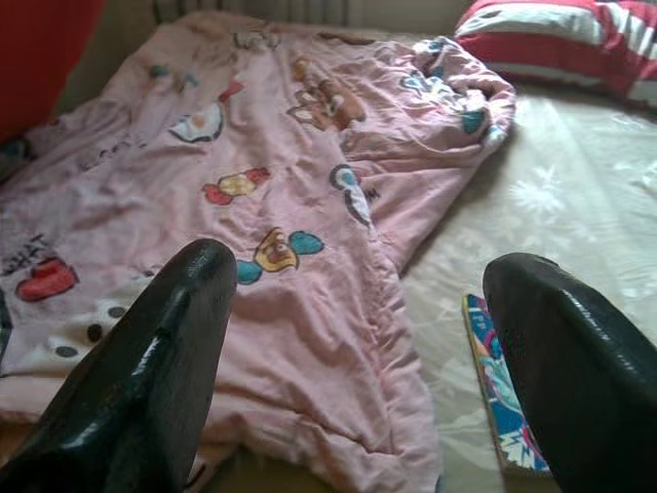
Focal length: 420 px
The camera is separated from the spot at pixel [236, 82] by 0.88m.
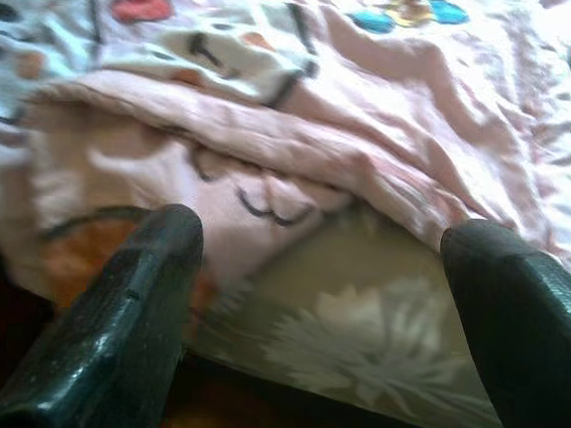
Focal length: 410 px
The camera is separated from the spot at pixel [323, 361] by 0.34m.
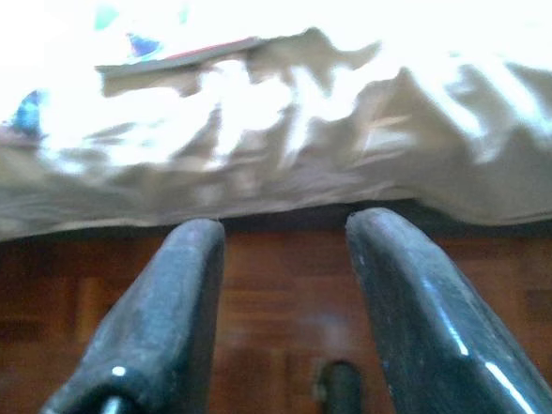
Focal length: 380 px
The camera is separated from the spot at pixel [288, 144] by 0.32m.
